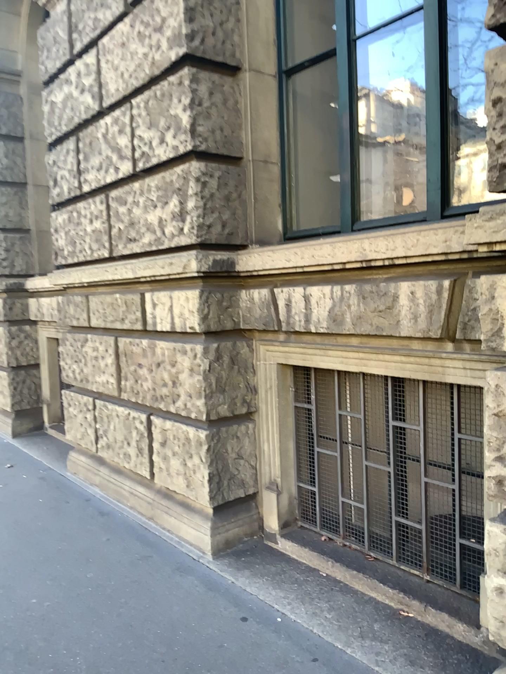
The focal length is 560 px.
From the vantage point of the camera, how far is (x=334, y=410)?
3094mm

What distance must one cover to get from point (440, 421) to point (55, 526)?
2702mm

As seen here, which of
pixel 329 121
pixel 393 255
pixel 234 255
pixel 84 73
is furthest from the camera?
pixel 84 73

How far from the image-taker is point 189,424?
3348 mm

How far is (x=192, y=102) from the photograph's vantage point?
3164mm

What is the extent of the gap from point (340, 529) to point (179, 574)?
928 millimetres

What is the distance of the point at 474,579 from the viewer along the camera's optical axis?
2.52 metres

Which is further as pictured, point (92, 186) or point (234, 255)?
point (92, 186)

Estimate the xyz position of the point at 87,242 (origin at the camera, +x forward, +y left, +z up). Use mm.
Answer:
(4289, 1265, 671)

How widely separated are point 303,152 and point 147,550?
2.76 metres

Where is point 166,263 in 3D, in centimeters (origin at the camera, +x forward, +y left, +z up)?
(343, 53, 41)

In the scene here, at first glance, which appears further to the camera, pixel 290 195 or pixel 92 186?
pixel 92 186

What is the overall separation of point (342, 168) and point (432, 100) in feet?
1.93

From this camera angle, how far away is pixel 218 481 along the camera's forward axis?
3.31 meters

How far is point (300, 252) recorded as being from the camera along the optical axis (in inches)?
114

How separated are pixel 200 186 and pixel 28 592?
2.40 m

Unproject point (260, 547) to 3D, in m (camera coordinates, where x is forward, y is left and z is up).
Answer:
(3.28, -0.05, -1.28)

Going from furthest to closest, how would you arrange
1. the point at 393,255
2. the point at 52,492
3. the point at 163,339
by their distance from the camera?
1. the point at 52,492
2. the point at 163,339
3. the point at 393,255

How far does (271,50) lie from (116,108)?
112 centimetres

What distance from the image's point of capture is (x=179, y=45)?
318 centimetres

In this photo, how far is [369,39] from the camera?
9.68 feet

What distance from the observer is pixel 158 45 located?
3322 millimetres

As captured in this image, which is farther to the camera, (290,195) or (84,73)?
(84,73)
